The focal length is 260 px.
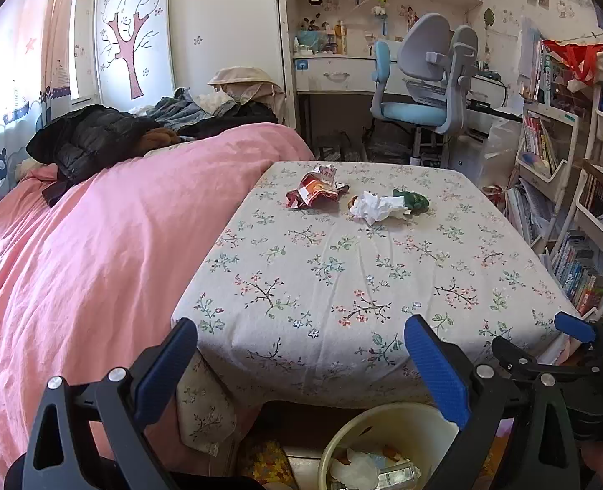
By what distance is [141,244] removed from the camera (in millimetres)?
289

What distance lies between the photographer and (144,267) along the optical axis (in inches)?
10.39

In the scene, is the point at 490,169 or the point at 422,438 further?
the point at 490,169

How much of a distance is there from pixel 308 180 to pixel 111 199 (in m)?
0.39

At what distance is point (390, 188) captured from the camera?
0.48 meters

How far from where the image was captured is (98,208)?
374 millimetres

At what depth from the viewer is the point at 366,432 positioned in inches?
13.94

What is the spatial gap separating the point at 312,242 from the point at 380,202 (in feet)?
0.35

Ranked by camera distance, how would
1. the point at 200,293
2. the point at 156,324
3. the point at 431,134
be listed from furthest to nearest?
the point at 431,134 > the point at 200,293 > the point at 156,324

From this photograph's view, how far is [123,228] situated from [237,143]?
41.3cm

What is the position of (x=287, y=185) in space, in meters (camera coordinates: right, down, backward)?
(-0.027, -0.117, -0.500)

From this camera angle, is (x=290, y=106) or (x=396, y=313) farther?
(x=290, y=106)

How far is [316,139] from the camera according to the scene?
5.564ft

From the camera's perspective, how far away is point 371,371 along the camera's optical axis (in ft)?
0.70

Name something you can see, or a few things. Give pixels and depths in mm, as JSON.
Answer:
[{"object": "crumpled white tissue", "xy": [378, 208], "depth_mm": 342}, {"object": "blue-grey desk chair", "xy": [426, 89], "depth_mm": 784}, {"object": "cream bin", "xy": [388, 457], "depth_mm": 383}, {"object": "red snack wrapper", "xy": [315, 188], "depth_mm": 407}, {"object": "floral-cloth table", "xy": [343, 285], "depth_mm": 269}, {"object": "green crumpled wrapper", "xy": [412, 200], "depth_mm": 384}]

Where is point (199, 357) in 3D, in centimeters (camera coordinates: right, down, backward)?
(-11.2, 12.3, -24.7)

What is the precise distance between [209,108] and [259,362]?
3.316 feet

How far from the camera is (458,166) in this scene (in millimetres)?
1126
